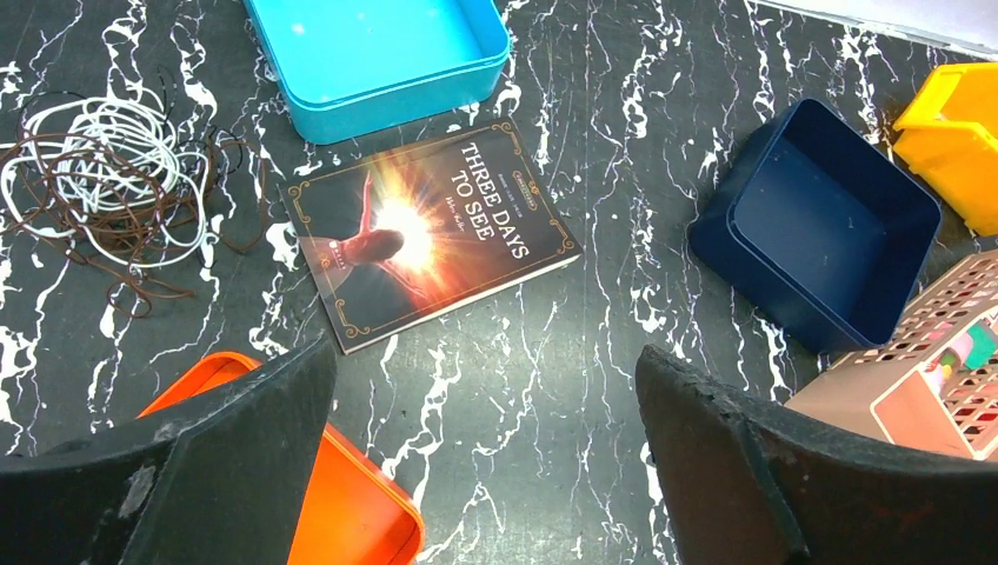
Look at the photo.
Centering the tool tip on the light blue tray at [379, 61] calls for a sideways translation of 95 mm left.
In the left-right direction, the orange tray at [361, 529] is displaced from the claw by 88 mm left.
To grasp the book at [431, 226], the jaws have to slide left.
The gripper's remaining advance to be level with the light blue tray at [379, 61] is 357 mm.
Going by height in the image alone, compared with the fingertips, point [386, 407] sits lower.
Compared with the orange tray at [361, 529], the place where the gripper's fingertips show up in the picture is higher.
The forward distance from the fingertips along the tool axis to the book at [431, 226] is 221 mm.
